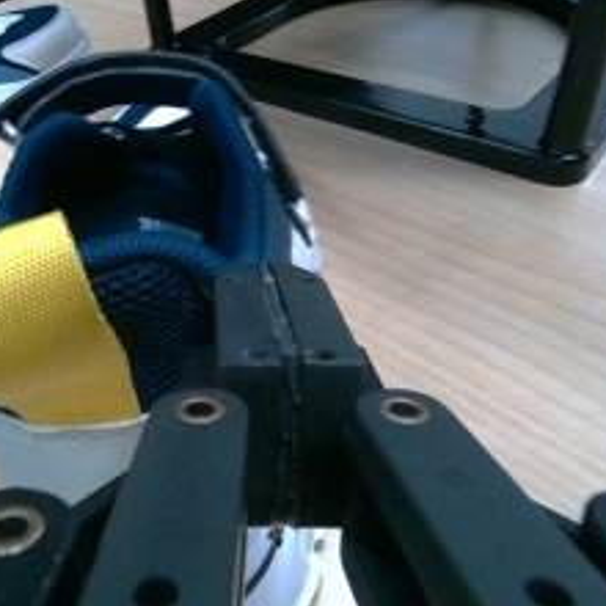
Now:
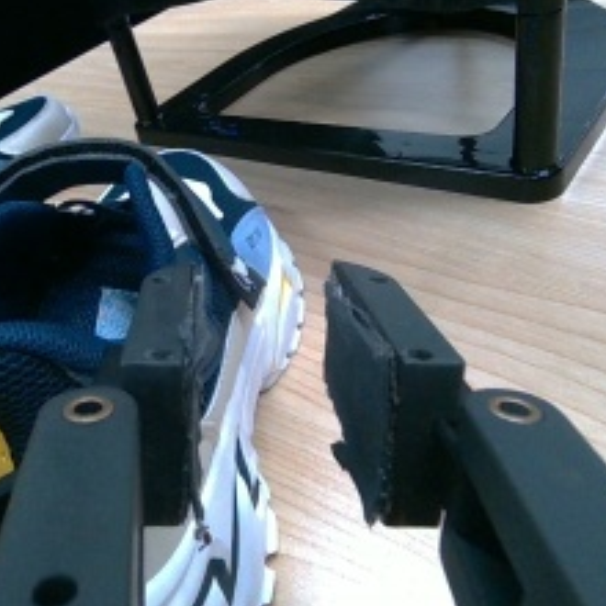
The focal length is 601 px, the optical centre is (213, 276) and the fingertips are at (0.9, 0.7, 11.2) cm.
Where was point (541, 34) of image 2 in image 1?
[602, 11]
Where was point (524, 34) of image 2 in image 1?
[585, 9]
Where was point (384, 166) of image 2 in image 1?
[408, 129]
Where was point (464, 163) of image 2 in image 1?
[490, 136]
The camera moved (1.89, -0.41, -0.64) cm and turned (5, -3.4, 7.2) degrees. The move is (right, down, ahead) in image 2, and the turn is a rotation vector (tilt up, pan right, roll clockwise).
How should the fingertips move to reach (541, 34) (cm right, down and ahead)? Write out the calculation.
In image 1: (602, 11)
Lens distortion: small
Without the rotation = (602, 11) rotated by (-5, 3.4, -7.2) degrees = (605, 14)
Disparity in x = 605 - 541 = 64 px
Pixels from centre = 605 - 213 = 392 px
Depth = (focal length * move right - pixels from centre * move ahead) / disparity = (601 * 1.89 - 392 * (-0.64)) / 64 = (1135.89 - (-250.88)) / 64 = 1386.77 / 64 = 21.7 cm
Right of the camera ~ 12.0 cm
Down from the camera ~ -8.9 cm
Offset = (right, down, depth) - fingertips = (12.0, -8.9, 21.7) - (0.9, 0.7, 11.2) = (11.1, -9.6, 10.5) cm
Would closing now pinch that exact spot? no
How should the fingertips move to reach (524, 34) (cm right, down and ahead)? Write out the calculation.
In image 1: (585, 9)
Lens distortion: small
Without the rotation = (585, 9) rotated by (-5, 3.4, -7.2) degrees = (587, 15)
Disparity in x = 587 - 524 = 63 px
Pixels from centre = 587 - 213 = 374 px
Depth = (focal length * move right - pixels from centre * move ahead) / disparity = (601 * 1.89 - 374 * (-0.64)) / 63 = (1135.89 - (-239.36)) / 63 = 1375.25 / 63 = 21.8 cm
Right of the camera ~ 11.4 cm
Down from the camera ~ -8.9 cm
Offset = (right, down, depth) - fingertips = (11.4, -8.9, 21.8) - (0.9, 0.7, 11.2) = (10.5, -9.6, 10.6) cm
Would closing now pinch that exact spot? no
